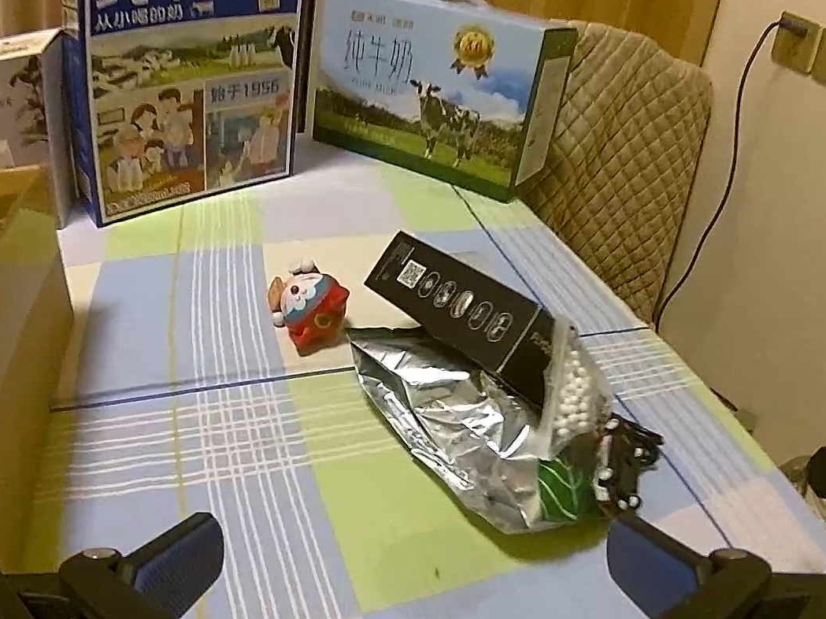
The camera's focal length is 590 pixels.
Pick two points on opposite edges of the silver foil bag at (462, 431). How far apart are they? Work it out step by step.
True size: about 16.8 cm
Opposite edges: (355, 367), (598, 512)
Size in pixels = sqrt((598 - 355)^2 + (512 - 367)^2) = 283 px
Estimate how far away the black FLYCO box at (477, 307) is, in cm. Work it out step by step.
True size: about 4.5 cm
Opposite edges: (451, 346), (496, 280)
Size in pixels = sqrt((496 - 451)^2 + (346 - 280)^2) = 80 px
Depth = focal length * true size / size in pixels = 590 * 4.5 / 80 = 33.2 cm
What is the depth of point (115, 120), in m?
0.439
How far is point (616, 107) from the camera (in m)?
0.798
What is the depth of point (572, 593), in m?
0.287
